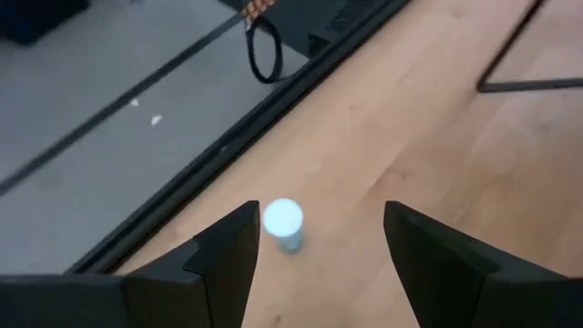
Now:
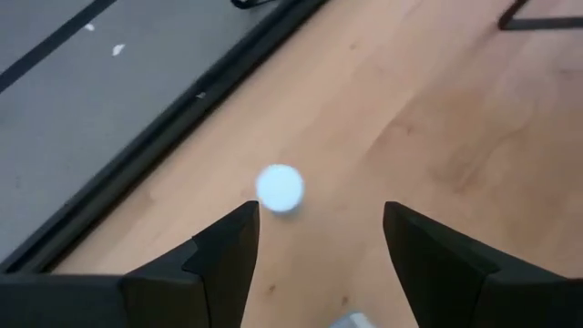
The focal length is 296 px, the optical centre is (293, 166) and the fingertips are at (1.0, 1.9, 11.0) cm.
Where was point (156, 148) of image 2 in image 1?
[184, 190]
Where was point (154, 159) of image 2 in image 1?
[182, 201]
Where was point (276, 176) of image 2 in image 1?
[281, 207]
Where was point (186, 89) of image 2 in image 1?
[211, 144]
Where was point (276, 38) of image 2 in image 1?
[287, 103]
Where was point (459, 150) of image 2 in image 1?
[449, 194]
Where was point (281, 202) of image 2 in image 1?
[283, 231]
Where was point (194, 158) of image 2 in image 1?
[215, 200]
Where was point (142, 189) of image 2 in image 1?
[170, 225]
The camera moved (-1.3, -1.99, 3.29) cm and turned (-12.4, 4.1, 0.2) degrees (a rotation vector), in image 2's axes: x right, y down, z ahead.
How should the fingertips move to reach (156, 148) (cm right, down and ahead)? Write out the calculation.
Match in image 1: (184, 190)
Lens distortion: small
Without the rotation = (184, 190) rotated by (12.4, -4.1, -0.2) degrees = (158, 126)
Disparity in y = 126 − 148 = -22 px
Pixels from centre = 126 − 166 = -40 px
Depth = (focal length × move down − pixels from centre × move ahead) / disparity = (296 × (-1.99) − (-40) × 3.29) / (-22) = (-589.04 − (-131.6)) / (-22) = -457.44 / (-22) = 20.8 cm
Right of the camera = (x − centre x) × depth / focal length = (156 − 293) × 20.8 / 296 = -9.6 cm
Down from the camera = (y − centre y) × depth / focal length = (148 − 166) × 20.8 / 296 = -1.3 cm
From the fingertips = (right, down, depth) − fingertips = (-9.6, -1.3, 20.8) − (1.0, 1.9, 11.0) = (-10.6, -3.2, 9.8) cm
Between the fingers? no
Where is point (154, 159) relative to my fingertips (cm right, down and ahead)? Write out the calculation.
Match in image 1: (182, 201)
Lens distortion: small
Without the rotation = (182, 201) rotated by (12.4, -4.1, -0.2) degrees = (157, 137)
Disparity in y = 137 − 159 = -22 px
Pixels from centre = 137 − 166 = -29 px
Depth = (focal length × move down − pixels from centre × move ahead) / disparity = (296 × (-1.99) − (-29) × 3.29) / (-22) = (-589.04 − (-95.41)) / (-22) = -493.63 / (-22) = 22.4 cm
Right of the camera = (x − centre x) × depth / focal length = (154 − 293) × 22.4 / 296 = -10.5 cm
Down from the camera = (y − centre y) × depth / focal length = (159 − 166) × 22.4 / 296 = -0.5 cm
From the fingertips = (right, down, depth) − fingertips = (-10.5, -0.5, 22.4) − (1.0, 1.9, 11.0) = (-11.5, -2.4, 11.4) cm
Between the fingers? no
